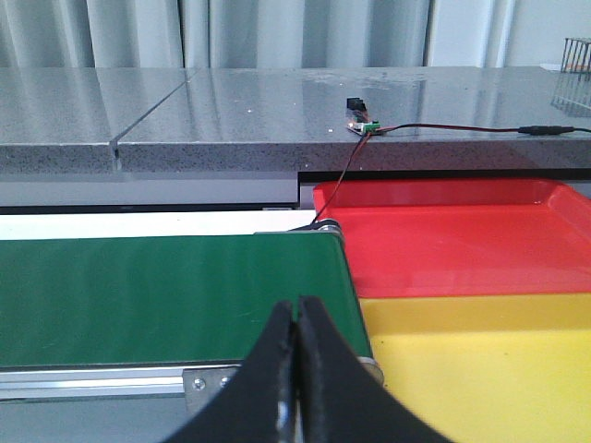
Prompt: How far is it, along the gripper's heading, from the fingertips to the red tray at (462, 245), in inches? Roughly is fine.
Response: 14 in.

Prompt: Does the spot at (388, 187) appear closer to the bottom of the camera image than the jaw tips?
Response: No.

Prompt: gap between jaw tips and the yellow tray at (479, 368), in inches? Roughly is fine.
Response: 11 in.

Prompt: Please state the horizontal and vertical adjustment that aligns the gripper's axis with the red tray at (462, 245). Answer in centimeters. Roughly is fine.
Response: Right: 19 cm and down: 14 cm.

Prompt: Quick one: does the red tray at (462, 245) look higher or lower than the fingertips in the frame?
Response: Higher.

